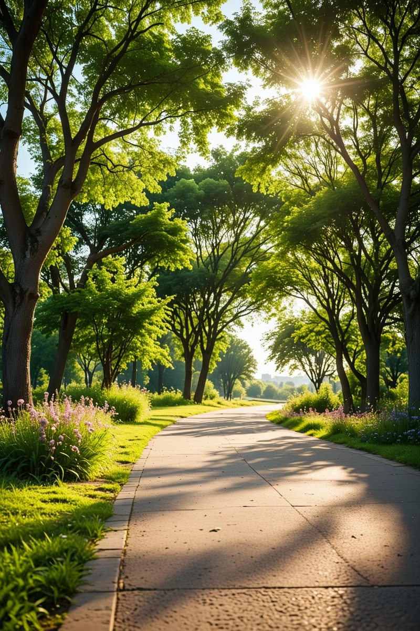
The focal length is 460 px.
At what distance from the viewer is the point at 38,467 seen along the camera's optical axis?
18.7 feet

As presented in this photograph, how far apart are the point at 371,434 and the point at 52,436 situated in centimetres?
666

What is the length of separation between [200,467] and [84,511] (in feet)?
10.6

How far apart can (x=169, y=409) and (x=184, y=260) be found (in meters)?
9.81

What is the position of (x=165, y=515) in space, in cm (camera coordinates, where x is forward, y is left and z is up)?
(437, 42, -188)

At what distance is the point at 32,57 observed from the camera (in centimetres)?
1154

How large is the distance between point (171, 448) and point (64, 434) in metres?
3.71

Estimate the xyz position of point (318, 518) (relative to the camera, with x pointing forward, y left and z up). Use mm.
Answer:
(4211, -991, -1847)

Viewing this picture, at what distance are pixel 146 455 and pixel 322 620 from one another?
6467 millimetres

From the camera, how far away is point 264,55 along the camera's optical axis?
12523mm

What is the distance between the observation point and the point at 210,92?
1230 cm

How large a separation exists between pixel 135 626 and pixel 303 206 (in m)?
16.4

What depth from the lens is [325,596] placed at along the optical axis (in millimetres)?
2617

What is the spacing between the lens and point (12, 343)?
860cm

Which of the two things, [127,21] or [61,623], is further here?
[127,21]

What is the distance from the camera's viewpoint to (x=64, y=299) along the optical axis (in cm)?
1792

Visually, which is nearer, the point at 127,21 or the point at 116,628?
the point at 116,628

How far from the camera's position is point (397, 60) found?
37.1 feet

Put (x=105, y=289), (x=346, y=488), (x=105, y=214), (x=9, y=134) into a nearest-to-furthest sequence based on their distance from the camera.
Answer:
(x=346, y=488), (x=9, y=134), (x=105, y=289), (x=105, y=214)

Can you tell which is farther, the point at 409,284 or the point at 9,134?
the point at 409,284

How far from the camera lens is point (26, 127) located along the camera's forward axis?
1588 centimetres

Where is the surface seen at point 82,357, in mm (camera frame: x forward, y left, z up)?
(45156, 12425, -4124)

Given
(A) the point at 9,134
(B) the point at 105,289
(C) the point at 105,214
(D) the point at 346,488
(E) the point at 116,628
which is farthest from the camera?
(C) the point at 105,214
